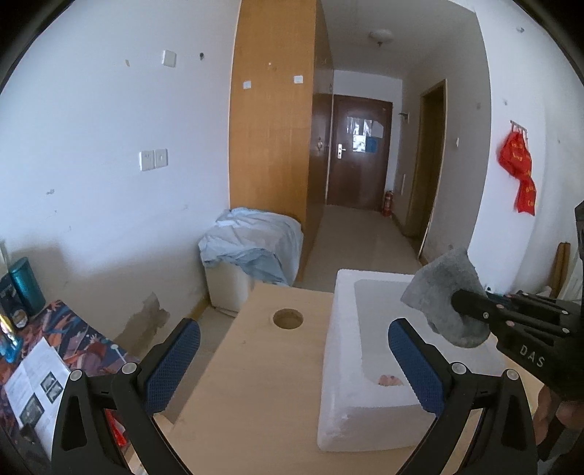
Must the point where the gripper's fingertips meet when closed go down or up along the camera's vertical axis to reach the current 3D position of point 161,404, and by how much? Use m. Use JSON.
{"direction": "down", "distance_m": 0.021}

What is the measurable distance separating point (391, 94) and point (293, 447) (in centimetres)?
427.3

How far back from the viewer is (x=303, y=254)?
5.687 feet

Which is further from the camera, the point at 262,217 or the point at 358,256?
the point at 358,256

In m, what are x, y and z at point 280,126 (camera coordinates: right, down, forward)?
(-0.086, -0.843, 1.318)

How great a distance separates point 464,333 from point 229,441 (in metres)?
0.282

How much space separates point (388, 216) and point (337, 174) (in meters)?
1.150

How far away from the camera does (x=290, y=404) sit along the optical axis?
258mm

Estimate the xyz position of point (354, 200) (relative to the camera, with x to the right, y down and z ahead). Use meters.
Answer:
(1.089, -0.961, 3.805)

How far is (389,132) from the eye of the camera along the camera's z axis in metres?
3.149

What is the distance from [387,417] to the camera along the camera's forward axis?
0.416ft

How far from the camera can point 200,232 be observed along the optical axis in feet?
4.286

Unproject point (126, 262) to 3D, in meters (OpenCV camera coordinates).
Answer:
(-0.695, 0.032, 0.750)

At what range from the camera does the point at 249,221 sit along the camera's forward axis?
1488 mm

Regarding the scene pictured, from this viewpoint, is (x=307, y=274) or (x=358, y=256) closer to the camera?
(x=307, y=274)

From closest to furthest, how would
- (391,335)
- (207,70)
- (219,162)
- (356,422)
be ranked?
(391,335)
(356,422)
(207,70)
(219,162)

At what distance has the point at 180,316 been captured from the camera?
1.165 metres

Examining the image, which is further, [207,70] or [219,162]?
[219,162]

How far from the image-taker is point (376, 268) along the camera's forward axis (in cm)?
205.4

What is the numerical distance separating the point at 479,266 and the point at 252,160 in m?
1.909

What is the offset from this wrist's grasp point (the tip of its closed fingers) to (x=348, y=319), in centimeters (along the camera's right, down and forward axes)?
(5.1, 2.5, 6.7)

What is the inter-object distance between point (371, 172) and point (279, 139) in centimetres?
268.1

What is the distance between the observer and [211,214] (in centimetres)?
139.4

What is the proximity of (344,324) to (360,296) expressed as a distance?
8.0 cm

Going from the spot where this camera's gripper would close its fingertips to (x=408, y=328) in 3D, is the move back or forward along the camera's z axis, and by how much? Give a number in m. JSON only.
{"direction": "back", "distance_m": 0.039}

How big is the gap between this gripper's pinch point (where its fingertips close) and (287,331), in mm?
279

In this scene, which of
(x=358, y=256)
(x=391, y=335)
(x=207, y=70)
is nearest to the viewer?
(x=391, y=335)
